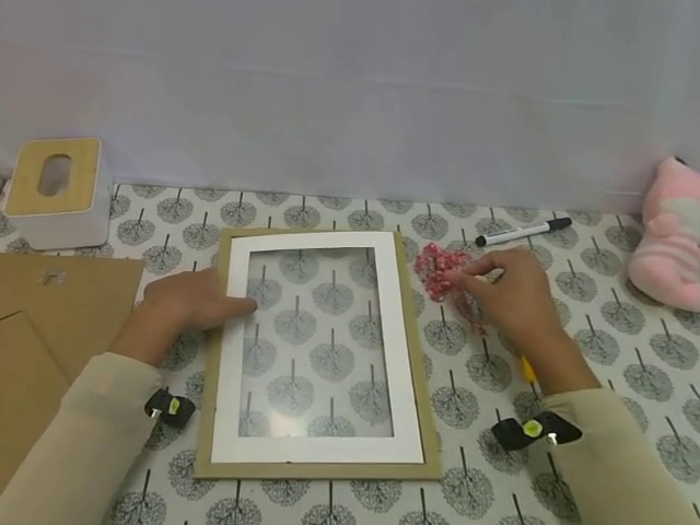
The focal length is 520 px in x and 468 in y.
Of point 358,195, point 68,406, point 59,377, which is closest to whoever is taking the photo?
point 68,406

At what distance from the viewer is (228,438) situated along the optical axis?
528 mm

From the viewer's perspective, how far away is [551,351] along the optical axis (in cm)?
52.0

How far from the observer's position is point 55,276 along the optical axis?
605mm

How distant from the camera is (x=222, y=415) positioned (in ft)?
1.775

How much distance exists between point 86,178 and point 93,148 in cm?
5.0

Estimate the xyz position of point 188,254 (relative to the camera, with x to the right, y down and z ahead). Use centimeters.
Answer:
(-20.7, -1.1, 65.5)

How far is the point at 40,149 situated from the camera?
591 mm

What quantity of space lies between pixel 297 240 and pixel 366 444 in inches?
10.93

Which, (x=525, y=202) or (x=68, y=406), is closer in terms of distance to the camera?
(x=68, y=406)

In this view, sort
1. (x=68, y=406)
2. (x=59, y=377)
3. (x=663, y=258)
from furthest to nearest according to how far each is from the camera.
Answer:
(x=663, y=258) > (x=59, y=377) > (x=68, y=406)

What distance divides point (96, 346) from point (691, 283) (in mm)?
687

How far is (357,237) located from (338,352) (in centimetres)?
16.5

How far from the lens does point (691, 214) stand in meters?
0.671

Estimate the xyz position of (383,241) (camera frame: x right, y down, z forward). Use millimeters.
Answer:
(41, -30, 664)

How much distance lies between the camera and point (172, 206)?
692mm

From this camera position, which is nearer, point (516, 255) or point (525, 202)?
point (516, 255)

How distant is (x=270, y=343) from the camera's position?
0.601 meters

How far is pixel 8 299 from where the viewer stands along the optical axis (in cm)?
57.8

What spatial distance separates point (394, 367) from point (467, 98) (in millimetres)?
350

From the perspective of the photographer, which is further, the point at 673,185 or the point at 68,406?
the point at 673,185

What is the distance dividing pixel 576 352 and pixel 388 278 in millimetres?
210

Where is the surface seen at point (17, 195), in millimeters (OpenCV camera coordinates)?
(-393, -86, 574)
